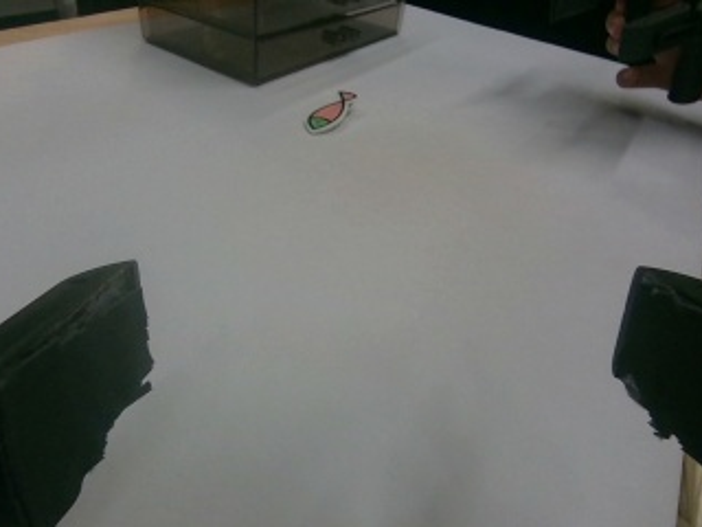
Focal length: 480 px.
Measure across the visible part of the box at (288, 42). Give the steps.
Physical size: about 20.8 cm
Endpoints: (150, 42), (371, 42)
Size in the image = 371 - 150 = 221 px
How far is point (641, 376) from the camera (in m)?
0.080
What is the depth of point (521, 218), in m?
0.277
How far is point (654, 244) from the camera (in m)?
0.274
